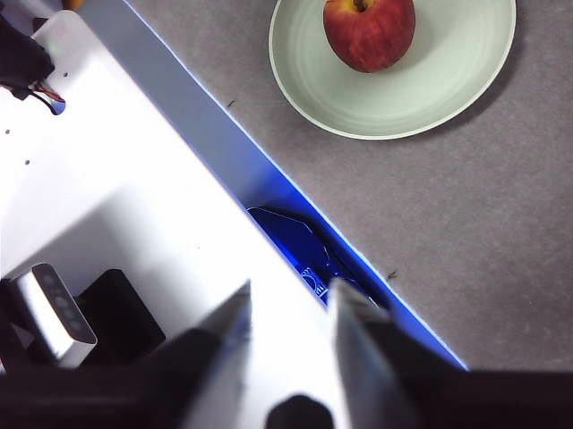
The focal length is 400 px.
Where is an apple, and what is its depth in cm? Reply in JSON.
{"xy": [369, 31], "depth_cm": 30.1}
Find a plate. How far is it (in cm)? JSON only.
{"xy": [457, 55], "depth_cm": 34.0}
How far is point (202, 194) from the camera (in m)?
0.38
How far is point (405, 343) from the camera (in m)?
0.09
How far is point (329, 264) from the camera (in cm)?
99.9
